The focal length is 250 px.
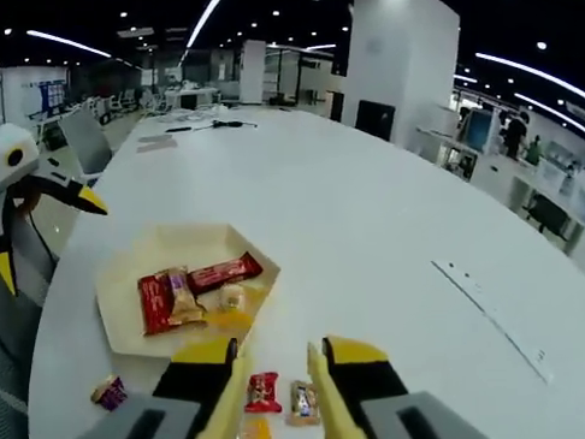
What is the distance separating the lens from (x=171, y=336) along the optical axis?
0.212 m

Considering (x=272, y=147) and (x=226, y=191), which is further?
(x=272, y=147)

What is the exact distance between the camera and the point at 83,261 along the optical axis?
10.99 inches

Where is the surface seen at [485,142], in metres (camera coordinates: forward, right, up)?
(1.659, 1.684, 0.685)

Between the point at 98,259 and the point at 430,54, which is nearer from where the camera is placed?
the point at 98,259

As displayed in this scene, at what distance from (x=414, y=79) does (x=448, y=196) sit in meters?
2.417

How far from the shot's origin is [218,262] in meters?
0.316

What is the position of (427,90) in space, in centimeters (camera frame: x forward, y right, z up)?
(243.2, 162.4, 154.5)

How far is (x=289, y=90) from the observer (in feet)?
19.513

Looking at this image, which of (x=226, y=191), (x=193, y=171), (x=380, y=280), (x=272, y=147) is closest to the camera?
(x=380, y=280)

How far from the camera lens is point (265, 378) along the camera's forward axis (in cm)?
19.1

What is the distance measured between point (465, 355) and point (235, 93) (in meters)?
6.559

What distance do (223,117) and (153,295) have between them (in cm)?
129.5

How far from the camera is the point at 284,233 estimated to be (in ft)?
1.307

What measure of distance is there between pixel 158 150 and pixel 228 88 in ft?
19.014

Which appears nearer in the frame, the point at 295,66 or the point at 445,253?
the point at 445,253

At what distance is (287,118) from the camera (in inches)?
56.35

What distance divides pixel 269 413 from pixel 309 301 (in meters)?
0.142

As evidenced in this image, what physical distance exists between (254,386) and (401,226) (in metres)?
0.391

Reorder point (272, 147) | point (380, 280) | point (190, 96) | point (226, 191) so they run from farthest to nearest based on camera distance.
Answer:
point (190, 96)
point (272, 147)
point (226, 191)
point (380, 280)

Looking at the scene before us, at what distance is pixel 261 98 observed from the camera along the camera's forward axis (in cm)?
593.3

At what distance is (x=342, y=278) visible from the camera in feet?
1.067

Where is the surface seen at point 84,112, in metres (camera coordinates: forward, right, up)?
(1.139, -1.351, 0.730)
